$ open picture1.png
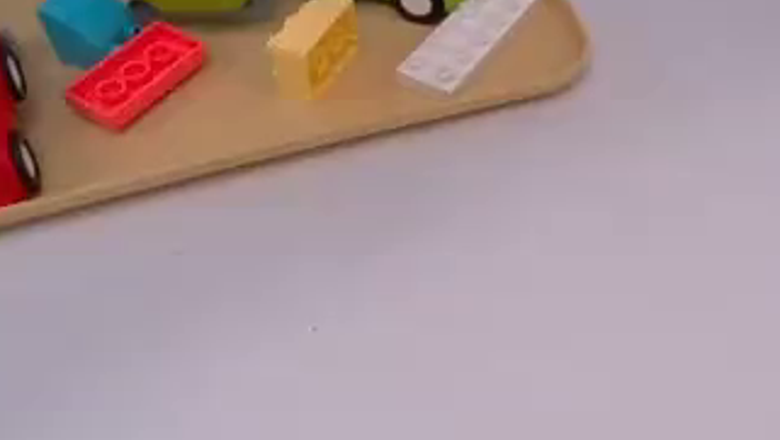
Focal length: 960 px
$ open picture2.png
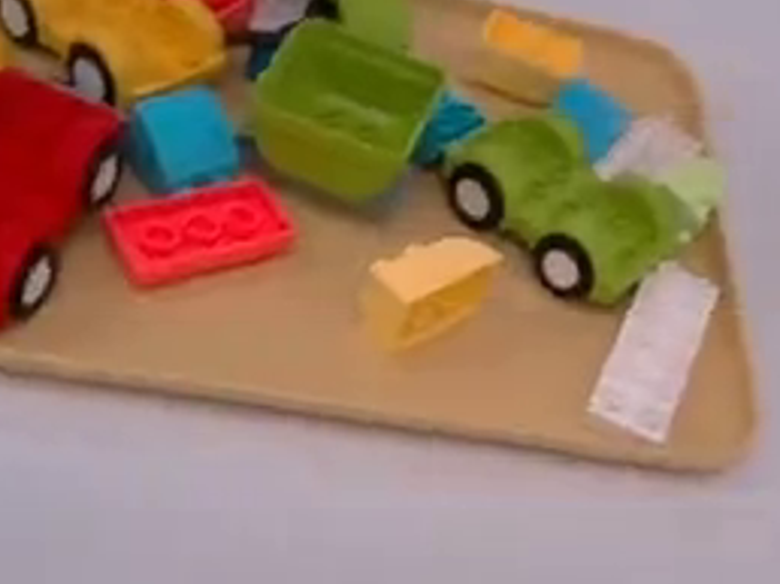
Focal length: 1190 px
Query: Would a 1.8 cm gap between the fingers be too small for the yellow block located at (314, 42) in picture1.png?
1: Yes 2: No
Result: 1
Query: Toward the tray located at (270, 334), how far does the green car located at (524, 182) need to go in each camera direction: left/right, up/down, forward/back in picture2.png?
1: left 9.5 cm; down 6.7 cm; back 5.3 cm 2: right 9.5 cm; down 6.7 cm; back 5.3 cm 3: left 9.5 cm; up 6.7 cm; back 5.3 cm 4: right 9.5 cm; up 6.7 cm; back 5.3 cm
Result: 1
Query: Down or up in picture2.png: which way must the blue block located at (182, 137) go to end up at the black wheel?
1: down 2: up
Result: 1
